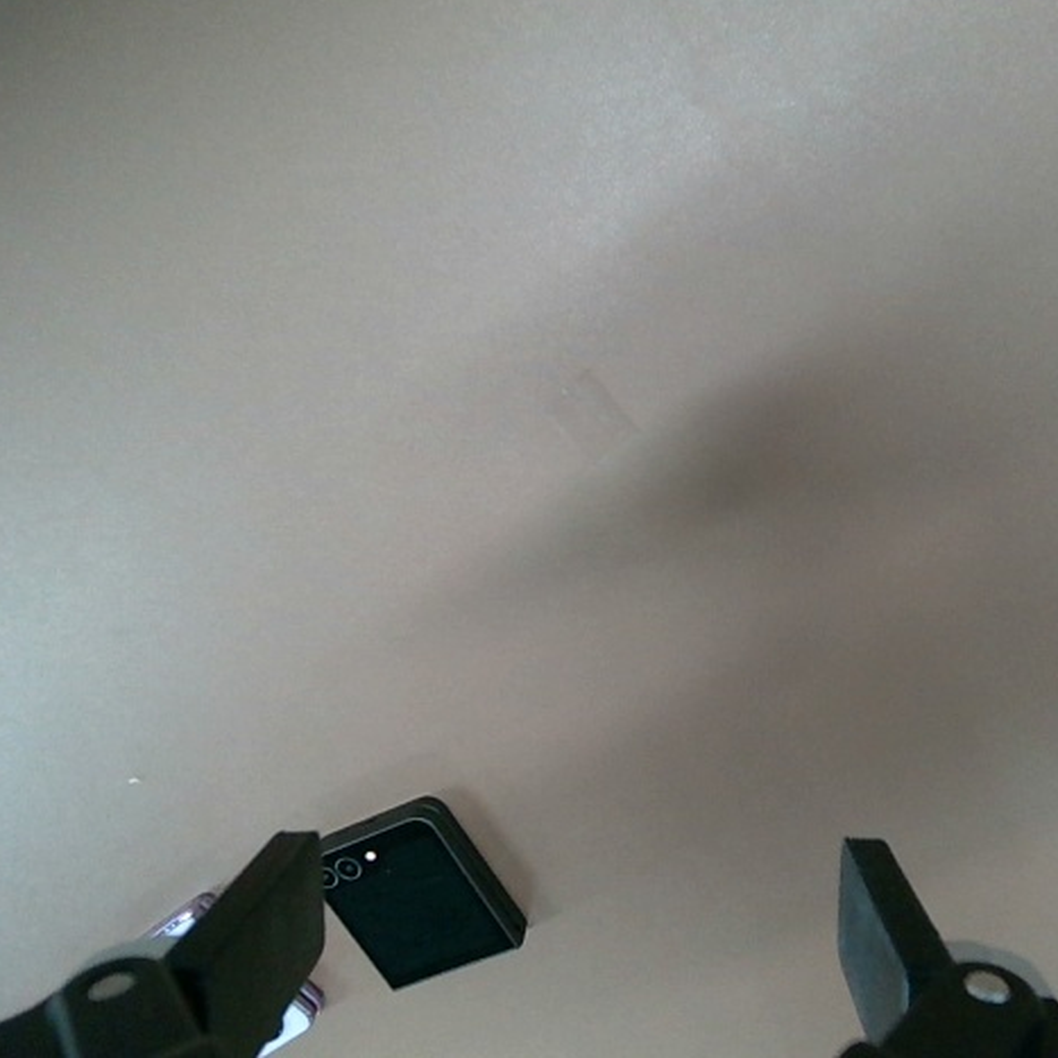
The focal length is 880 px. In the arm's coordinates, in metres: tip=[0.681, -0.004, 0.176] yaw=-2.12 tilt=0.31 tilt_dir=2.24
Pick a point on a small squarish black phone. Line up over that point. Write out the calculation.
Small squarish black phone: at (427, 896)
Where the gripper would land: (662, 509)
Gap right in the picture ≈ -0.107 m
Gap up in the picture ≈ -0.181 m
Picture right, in the arm's axes = (cos(yaw), sin(yaw)) = (cos(-2.12), sin(-2.12)) = (-0.522, -0.853)
Picture up, in the arm's axes = (-sin(yaw), cos(yaw)) = (0.853, -0.522)
Move = gap right * picture right + gap up * picture up = -0.107 * (-0.522, -0.853) + (-0.181) * (0.853, -0.522) = (-0.099, 0.186) m
New position = tip + move = (0.681, -0.004) + (-0.099, 0.186) = (0.582, 0.182) m
Length of the move = sqrt((-0.099)^2 + 0.186^2) = 0.211 m
Lined up already (within 0.02 m)? 0.211 >= 0.02, so no
